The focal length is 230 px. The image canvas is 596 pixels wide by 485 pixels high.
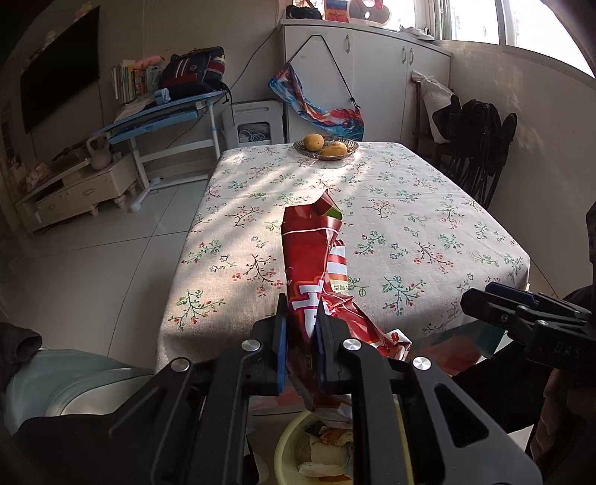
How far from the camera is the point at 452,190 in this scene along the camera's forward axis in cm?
36.6

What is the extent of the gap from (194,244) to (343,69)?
1.333 meters

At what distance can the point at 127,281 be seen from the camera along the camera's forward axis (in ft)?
2.500

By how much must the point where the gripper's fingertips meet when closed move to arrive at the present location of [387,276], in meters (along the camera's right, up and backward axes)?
(0.093, 0.000, -0.089)

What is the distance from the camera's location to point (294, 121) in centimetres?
122.8

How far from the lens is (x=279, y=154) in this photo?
494 mm

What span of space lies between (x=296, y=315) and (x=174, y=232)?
108.8cm

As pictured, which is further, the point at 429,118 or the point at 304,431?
the point at 429,118

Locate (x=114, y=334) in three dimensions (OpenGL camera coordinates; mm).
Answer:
(-645, -326, -573)

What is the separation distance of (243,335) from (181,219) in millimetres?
1077

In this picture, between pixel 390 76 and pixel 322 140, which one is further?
pixel 390 76

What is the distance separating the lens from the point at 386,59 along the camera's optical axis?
0.999m

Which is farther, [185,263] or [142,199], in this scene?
[142,199]

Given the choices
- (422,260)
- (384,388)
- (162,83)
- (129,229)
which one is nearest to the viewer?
(384,388)

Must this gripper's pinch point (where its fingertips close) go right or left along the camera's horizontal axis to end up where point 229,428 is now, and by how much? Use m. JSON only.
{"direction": "left", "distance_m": 0.017}

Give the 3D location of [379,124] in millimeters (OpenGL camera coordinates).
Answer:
(545, 775, -1294)

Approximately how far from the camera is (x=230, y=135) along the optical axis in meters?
1.225

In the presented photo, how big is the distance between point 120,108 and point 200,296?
160.8cm

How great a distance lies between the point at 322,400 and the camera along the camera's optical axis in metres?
0.086

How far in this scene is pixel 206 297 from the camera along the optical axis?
204 mm

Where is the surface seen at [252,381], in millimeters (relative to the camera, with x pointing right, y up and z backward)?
(-14, -44, -63)

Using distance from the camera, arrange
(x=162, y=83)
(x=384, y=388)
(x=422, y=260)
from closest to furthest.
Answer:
(x=384, y=388) → (x=422, y=260) → (x=162, y=83)

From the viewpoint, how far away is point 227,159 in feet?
1.584

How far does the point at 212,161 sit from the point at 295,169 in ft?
4.175

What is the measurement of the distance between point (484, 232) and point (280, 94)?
1.196 meters

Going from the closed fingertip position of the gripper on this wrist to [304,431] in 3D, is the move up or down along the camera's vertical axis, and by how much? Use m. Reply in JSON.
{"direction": "down", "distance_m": 0.360}

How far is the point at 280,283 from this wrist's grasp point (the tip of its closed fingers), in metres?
0.088
